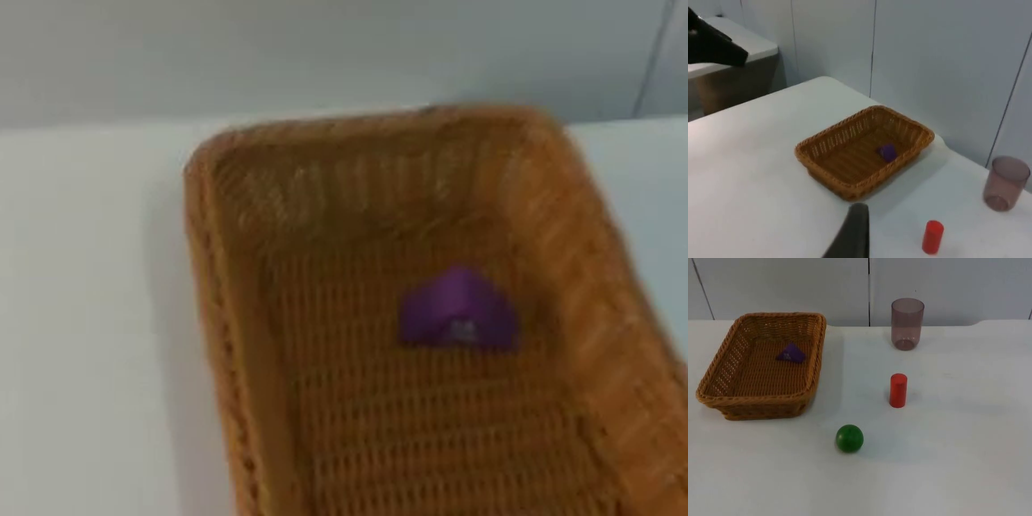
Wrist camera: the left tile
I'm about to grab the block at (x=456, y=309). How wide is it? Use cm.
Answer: 3.9
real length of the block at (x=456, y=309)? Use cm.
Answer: 5.9
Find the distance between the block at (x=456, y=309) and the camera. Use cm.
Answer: 54.9
